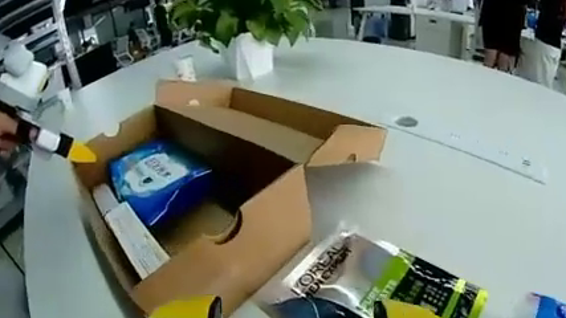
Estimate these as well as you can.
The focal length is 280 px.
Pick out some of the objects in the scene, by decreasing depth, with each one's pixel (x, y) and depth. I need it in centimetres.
white paper cup: [184, 68], 72.1 cm
blue plastic tissue pack: [161, 182], 30.1 cm
cardboard box: [259, 146], 24.4 cm
white small box: [143, 252], 18.4 cm

